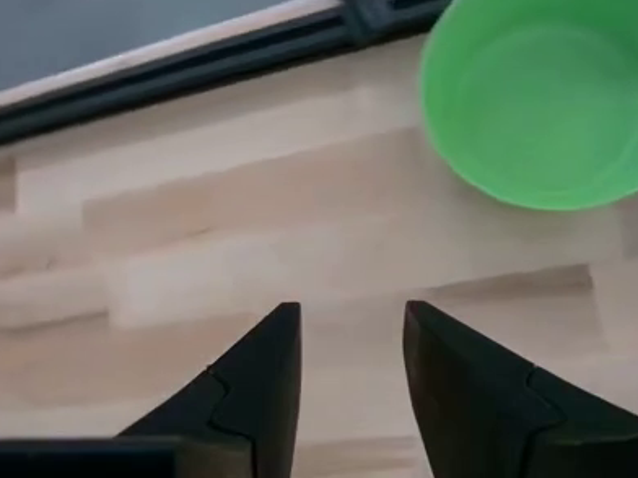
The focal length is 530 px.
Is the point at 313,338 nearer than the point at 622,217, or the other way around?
the point at 622,217

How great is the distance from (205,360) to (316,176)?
0.13 metres

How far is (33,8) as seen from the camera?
112.4 centimetres

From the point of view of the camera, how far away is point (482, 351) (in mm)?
81

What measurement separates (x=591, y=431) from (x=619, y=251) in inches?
9.10

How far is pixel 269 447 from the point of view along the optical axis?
0.07 m

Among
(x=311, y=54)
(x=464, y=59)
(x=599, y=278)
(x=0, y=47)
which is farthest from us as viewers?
(x=0, y=47)

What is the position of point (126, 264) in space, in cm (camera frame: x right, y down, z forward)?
(-12.3, 1.6, 33.6)

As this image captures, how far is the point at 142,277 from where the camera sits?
0.33m

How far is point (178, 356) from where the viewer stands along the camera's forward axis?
0.32 m

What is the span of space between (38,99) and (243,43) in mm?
152

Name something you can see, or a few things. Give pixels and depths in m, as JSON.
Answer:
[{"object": "black frame rail", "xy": [119, 90], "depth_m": 0.346}, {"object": "single green bowl", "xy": [568, 78], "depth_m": 0.275}]

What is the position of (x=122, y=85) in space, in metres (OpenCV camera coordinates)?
(-0.129, -0.101, 0.347)

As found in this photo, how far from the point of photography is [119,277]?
1.105 feet

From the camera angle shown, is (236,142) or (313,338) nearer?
(313,338)

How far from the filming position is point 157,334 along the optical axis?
1.063ft

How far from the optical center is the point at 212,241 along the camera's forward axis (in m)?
0.32

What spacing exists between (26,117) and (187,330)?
0.630 feet
